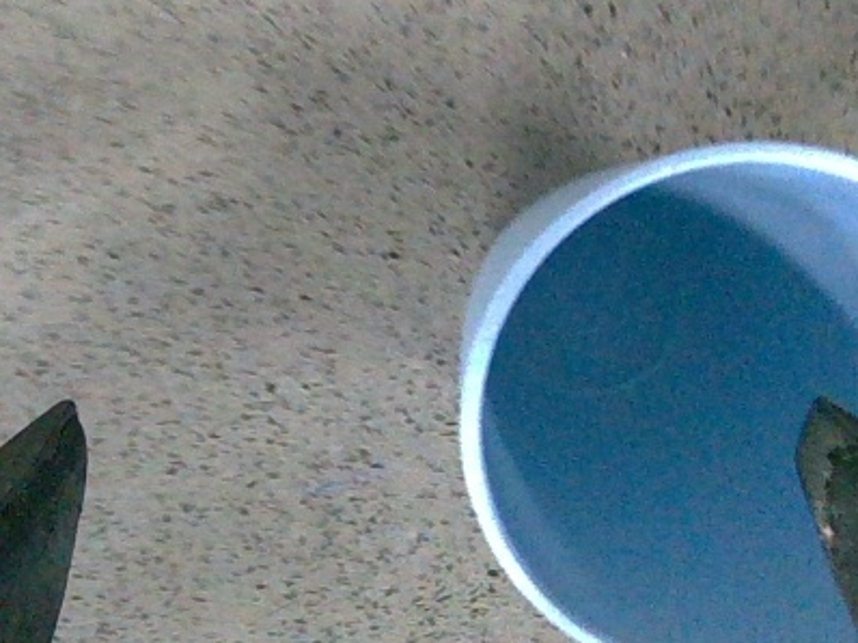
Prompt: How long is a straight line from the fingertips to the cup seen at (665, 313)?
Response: Distance from the claw tips to the cup seen at (665, 313) is estimated at 13.1 cm.

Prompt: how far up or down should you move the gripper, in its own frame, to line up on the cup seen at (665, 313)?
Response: The gripper's vertical error to the cup seen at (665, 313), expressed in its own frame, is 5.1 cm down.

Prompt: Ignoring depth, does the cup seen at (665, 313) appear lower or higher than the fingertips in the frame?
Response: The cup seen at (665, 313) is higher in the frame.

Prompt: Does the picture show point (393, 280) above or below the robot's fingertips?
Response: In the picture, point (393, 280) is above the robot's fingertips.

